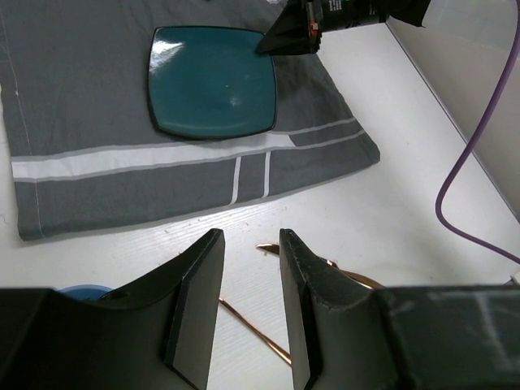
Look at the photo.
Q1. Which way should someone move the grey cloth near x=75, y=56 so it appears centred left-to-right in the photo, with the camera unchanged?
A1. Right.

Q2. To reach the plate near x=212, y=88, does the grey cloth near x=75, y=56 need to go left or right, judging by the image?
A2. Right.

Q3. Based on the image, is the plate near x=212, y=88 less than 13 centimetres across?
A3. Nope.

